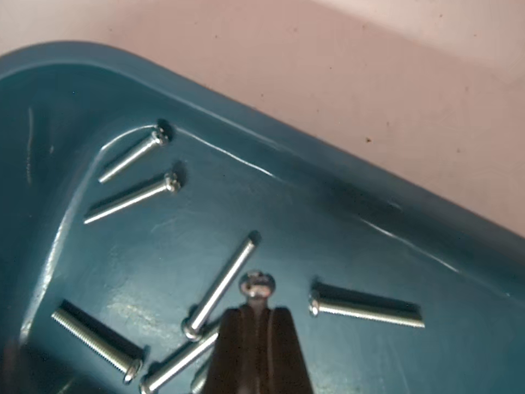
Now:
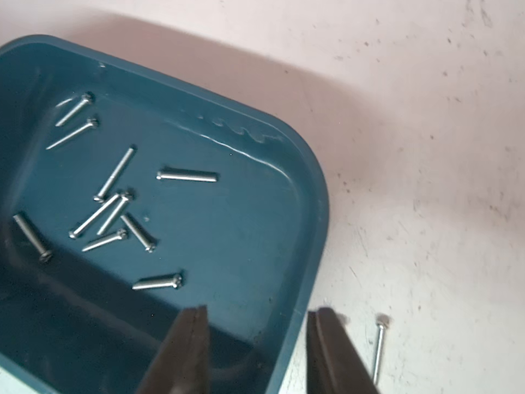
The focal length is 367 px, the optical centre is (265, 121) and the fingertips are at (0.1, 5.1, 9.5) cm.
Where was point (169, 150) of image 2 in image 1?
[324, 251]
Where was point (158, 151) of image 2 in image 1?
[304, 250]
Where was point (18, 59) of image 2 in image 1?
[20, 90]
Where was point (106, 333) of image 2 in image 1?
out of view
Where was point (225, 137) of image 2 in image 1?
[431, 243]
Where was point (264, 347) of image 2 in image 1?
out of view
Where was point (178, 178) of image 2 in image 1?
[350, 315]
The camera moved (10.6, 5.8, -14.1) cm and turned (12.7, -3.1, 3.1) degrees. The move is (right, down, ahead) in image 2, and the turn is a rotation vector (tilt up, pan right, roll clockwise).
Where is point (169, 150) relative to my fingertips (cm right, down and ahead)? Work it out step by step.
In image 1: (324, 251)
Lens distortion: small
Corrected for the turn = (324, 251) rotated by (-12.7, 3.1, -3.1) degrees = (363, 350)
Disparity in y = 350 − 150 = 200 px
Pixels from centre = 350 − 121 = 229 px
Depth = (focal length × move down − pixels from centre × move ahead) / disparity = (367 × 5.8 − 229 × (-14.1)) / 200 = (2128.6 − (-3228.9)) / 200 = 5357.5 / 200 = 26.8 cm
Right of the camera = (x − centre x) × depth / focal length = (169 − 265) × 26.8 / 367 = -7.0 cm
Down from the camera = (y − centre y) × depth / focal length = (150 − 121) × 26.8 / 367 = 2.1 cm
From the fingertips = (right, down, depth) − fingertips = (-7.0, 2.1, 26.8) − (0.1, 5.1, 9.5) = (-7.1, -3.0, 17.3) cm
Between the fingers? no
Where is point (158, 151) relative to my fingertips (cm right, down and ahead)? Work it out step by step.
In image 1: (304, 250)
Lens distortion: small
Corrected for the turn = (304, 250) rotated by (-12.7, 3.1, -3.1) degrees = (340, 349)
Disparity in y = 349 − 151 = 198 px
Pixels from centre = 349 − 121 = 228 px
Depth = (focal length × move down − pixels from centre × move ahead) / disparity = (367 × 5.8 − 228 × (-14.1)) / 198 = (2128.6 − (-3214.8)) / 198 = 5343.4 / 198 = 27.0 cm
Right of the camera = (x − centre x) × depth / focal length = (158 − 265) × 27.0 / 367 = -7.9 cm
Down from the camera = (y − centre y) × depth / focal length = (151 − 121) × 27.0 / 367 = 2.2 cm
From the fingertips = (right, down, depth) − fingertips = (-7.9, 2.2, 27.0) − (0.1, 5.1, 9.5) = (-8.0, -2.9, 17.5) cm
Between the fingers? no
